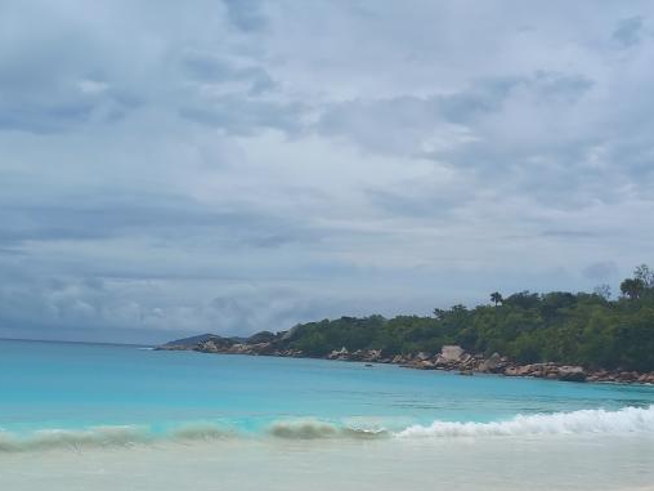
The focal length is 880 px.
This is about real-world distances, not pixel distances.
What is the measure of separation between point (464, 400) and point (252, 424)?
1921 centimetres

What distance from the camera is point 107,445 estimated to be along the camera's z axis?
16735 mm

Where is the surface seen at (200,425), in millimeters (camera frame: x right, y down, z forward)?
(-2723, 3903, 18998)

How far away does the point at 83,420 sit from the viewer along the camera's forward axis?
2069cm

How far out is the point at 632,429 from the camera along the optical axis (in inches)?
952

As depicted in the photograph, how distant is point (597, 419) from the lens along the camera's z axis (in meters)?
24.3

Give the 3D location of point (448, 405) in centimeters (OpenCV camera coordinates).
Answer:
(468, 615, 3314)

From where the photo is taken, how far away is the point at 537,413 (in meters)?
29.0

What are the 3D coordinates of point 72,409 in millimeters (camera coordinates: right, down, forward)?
(-6768, 4411, 23940)

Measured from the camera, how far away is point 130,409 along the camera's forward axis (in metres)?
25.1

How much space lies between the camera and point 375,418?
2400 centimetres

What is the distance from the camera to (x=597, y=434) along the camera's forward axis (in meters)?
22.4

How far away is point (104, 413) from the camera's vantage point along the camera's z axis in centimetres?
2316
